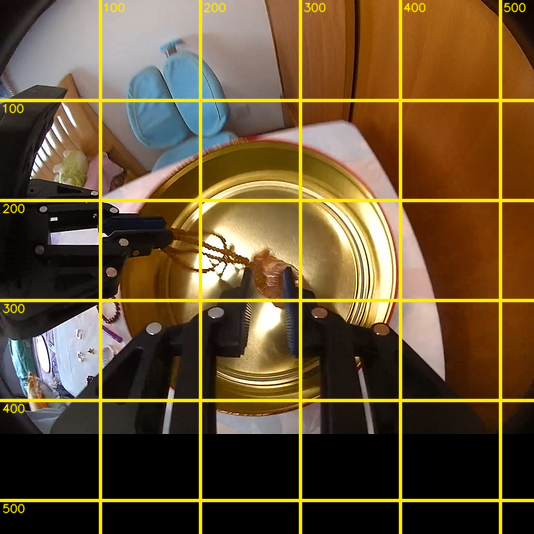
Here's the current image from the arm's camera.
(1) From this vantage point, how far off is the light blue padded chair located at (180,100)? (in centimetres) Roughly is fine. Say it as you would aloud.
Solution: sixty-six centimetres
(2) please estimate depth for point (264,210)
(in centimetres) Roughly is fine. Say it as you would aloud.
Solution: twenty-six centimetres
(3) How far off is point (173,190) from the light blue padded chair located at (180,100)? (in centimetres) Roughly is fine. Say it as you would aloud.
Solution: sixty-six centimetres
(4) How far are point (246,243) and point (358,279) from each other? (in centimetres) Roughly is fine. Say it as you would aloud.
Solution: fourteen centimetres
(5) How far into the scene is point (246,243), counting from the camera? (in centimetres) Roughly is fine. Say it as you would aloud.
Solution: twenty-five centimetres
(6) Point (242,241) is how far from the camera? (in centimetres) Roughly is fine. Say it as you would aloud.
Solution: twenty-five centimetres
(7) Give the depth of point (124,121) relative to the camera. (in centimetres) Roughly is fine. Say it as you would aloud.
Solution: eighty-nine centimetres
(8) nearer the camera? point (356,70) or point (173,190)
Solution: point (173,190)
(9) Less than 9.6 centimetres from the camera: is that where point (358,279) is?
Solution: no
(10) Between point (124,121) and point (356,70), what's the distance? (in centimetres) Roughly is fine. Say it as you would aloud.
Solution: one hundred twenty-five centimetres
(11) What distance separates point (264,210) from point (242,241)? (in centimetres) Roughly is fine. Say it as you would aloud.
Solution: five centimetres
